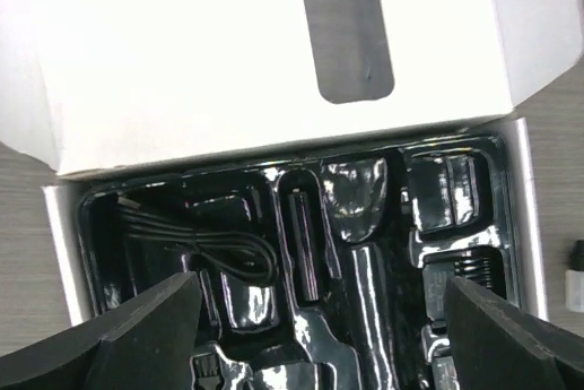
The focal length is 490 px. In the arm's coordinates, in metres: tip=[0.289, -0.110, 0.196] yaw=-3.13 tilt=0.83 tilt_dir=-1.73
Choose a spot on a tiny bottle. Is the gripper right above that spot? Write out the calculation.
Tiny bottle: at (580, 276)
Going straight down, the gripper lands at: (278, 242)
Offset right in the image ≈ 0.235 m
Offset up in the image ≈ -0.034 m
Image right, in the arm's axes = (cos(yaw), sin(yaw)) = (cos(-3.13), sin(-3.13)) = (-1.000, -0.012)
Image up, in the arm's axes = (-sin(yaw), cos(yaw)) = (0.012, -1.000)
Move = offset right · image right + offset up · image up = 0.235 · (-1.000, -0.012) + (-0.034) · (0.012, -1.000) = (-0.235, 0.031) m
Goal = tip + move = (0.289, -0.110) + (-0.235, 0.031) = (0.054, -0.079) m
Length of the move = √((-0.235)² + 0.031²) = 0.237 m
Lined up (within 0.02 m)? 0.237 ≥ 0.02, so no
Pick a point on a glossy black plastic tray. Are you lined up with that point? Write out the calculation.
Glossy black plastic tray: at (383, 214)
Going straight down, the gripper lands at: (278, 242)
Offset right in the image ≈ 0.066 m
Offset up in the image ≈ 0.015 m
Image right, in the arm's axes = (cos(yaw), sin(yaw)) = (cos(-3.13), sin(-3.13)) = (-1.000, -0.012)
Image up, in the arm's axes = (-sin(yaw), cos(yaw)) = (0.012, -1.000)
Move = offset right · image right + offset up · image up = 0.066 · (-1.000, -0.012) + 0.015 · (0.012, -1.000) = (-0.066, -0.016) m
Goal = tip + move = (0.289, -0.110) + (-0.066, -0.016) = (0.223, -0.126) m
Length of the move = √((-0.066)² + (-0.016)²) = 0.068 m
Lined up (within 0.02 m)? 0.068 ≥ 0.02, so no
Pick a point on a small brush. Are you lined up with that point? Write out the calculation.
Small brush: at (207, 361)
Going straight down, the gripper lands at: (278, 242)
Offset right in the image ≈ -0.041 m
Offset up in the image ≈ -0.069 m
Image right, in the arm's axes = (cos(yaw), sin(yaw)) = (cos(-3.13), sin(-3.13)) = (-1.000, -0.012)
Image up, in the arm's axes = (-sin(yaw), cos(yaw)) = (0.012, -1.000)
Move = offset right · image right + offset up · image up = -0.041 · (-1.000, -0.012) + (-0.069) · (0.012, -1.000) = (0.040, 0.069) m
Goal = tip + move = (0.289, -0.110) + (0.040, 0.069) = (0.329, -0.041) m
Length of the move = √(0.040² + 0.069²) = 0.080 m
Lined up (within 0.02 m)? 0.080 ≥ 0.02, so no
